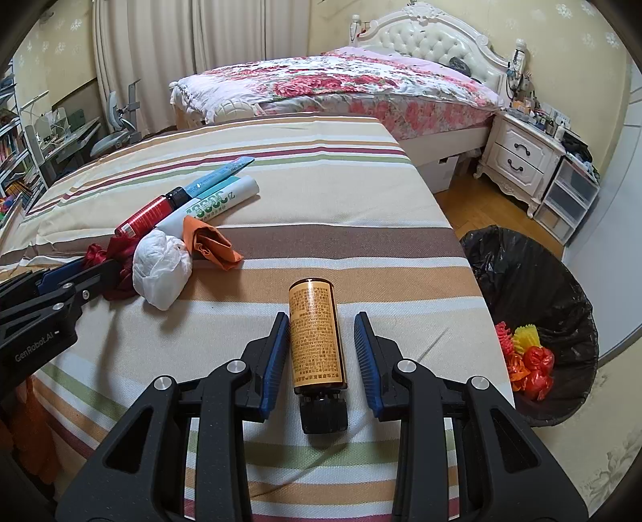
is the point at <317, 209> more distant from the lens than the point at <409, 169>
No.

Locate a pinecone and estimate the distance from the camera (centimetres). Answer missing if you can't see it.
missing

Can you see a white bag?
Yes.

